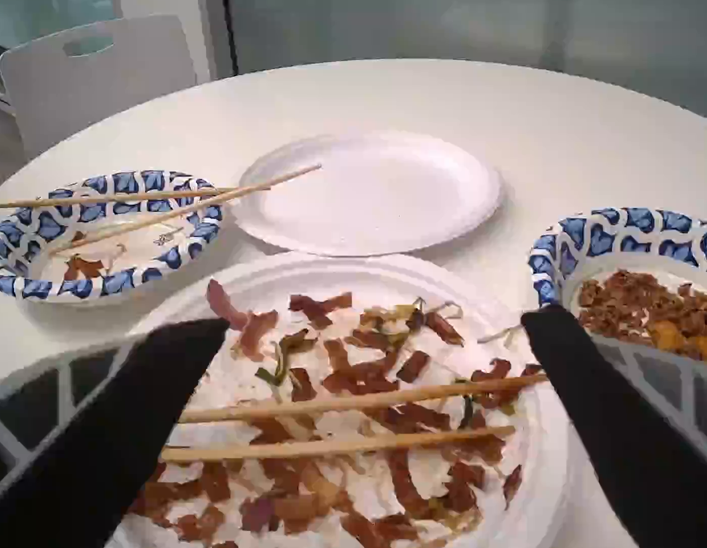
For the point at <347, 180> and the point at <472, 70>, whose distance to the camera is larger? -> point at <472, 70>
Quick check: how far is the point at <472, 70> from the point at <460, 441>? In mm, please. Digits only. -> 694
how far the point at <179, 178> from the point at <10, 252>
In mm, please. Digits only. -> 147
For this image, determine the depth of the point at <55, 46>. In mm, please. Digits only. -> 968
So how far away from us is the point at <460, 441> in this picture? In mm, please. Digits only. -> 260
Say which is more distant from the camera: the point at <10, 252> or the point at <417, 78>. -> point at <417, 78>
